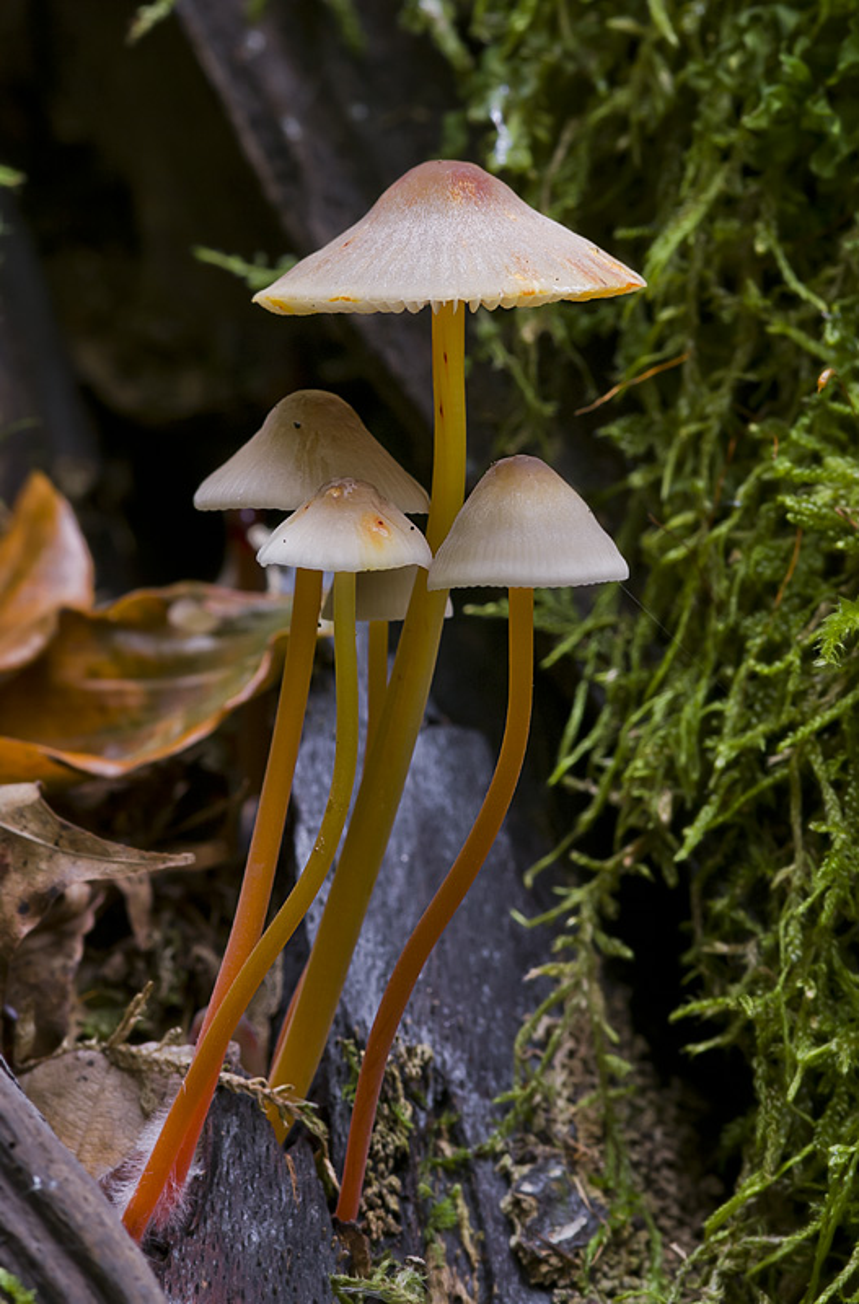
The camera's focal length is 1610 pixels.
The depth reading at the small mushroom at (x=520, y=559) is 9.3 centimetres.
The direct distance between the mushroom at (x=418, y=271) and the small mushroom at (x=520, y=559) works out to 1.7 centimetres.
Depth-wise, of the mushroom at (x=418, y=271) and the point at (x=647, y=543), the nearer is the mushroom at (x=418, y=271).
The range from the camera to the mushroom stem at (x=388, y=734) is 10.4 centimetres.
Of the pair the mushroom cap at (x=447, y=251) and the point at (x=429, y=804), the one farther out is the point at (x=429, y=804).
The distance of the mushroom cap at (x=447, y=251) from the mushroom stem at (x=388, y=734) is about 3.1 centimetres.
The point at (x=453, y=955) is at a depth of 12.6 centimetres.
